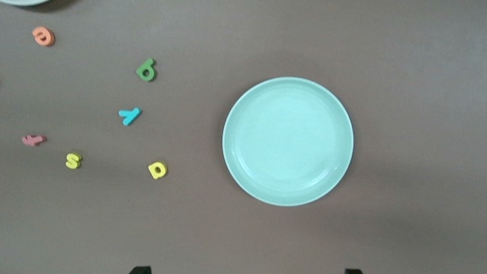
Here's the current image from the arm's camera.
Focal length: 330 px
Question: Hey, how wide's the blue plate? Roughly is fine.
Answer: The true width of the blue plate is 20 centimeters.

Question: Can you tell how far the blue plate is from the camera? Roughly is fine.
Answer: The camera sees the blue plate at a depth of 51 centimeters.

